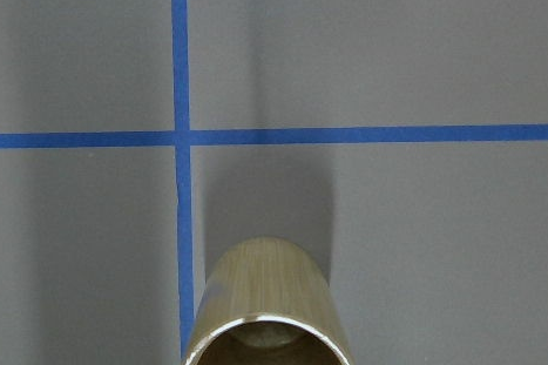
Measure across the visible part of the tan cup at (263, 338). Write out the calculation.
True size ≈ 6.5 cm
Edge pixels: (190, 338), (344, 338)
Apparent size = 344 − 190 = 154 px
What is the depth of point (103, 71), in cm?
35.5
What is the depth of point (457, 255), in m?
0.349
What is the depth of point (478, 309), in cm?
35.2
